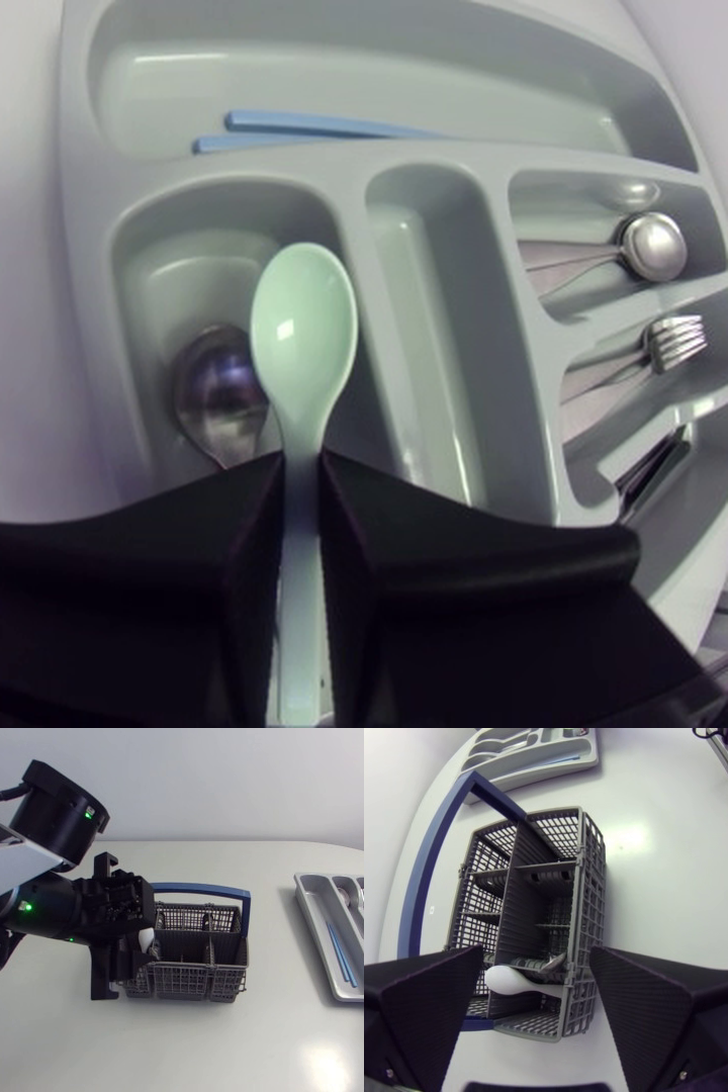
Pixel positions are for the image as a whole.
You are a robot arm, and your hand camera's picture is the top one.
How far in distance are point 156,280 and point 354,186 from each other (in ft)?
0.208

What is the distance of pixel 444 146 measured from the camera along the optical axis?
0.128 meters

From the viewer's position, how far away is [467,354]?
15.1 cm

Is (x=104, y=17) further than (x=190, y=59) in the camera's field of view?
No

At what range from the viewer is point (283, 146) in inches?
4.29

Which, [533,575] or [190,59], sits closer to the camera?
[533,575]

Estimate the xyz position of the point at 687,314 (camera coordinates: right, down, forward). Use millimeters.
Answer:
(222, -29, 254)

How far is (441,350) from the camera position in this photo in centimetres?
15.6

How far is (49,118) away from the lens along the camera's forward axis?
0.112 metres

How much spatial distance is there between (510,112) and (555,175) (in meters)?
0.089

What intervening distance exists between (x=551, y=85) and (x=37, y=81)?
0.268m

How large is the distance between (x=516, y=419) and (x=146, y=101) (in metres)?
0.164

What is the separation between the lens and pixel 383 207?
0.471 feet

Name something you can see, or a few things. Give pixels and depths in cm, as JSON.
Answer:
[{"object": "pale green spoon", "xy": [302, 335], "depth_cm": 10.8}, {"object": "metal spoon", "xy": [215, 388], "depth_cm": 12.0}]

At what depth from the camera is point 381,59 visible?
172 mm

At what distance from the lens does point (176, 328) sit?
0.417 feet

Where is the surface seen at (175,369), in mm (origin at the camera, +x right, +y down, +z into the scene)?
(-55, 2, 126)

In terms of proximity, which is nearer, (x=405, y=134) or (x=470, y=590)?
(x=470, y=590)
